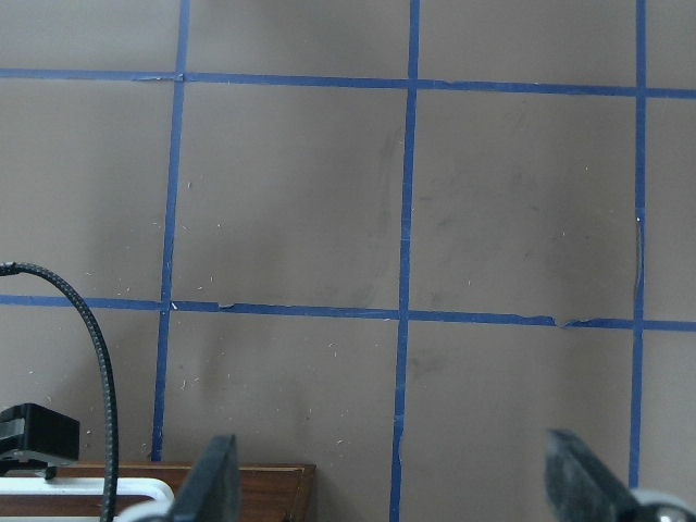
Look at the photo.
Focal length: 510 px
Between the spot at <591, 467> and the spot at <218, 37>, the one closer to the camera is the spot at <591, 467>.
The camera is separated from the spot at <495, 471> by 50.7 centimeters.
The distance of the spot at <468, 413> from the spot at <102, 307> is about 38.8 centimeters.
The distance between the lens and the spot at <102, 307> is 51.7 centimeters.
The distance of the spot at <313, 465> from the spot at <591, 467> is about 42.9 centimeters.
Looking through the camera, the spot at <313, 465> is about 50.9 centimeters away.
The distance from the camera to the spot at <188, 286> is 51.8 centimeters.
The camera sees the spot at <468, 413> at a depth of 51.0 centimeters.
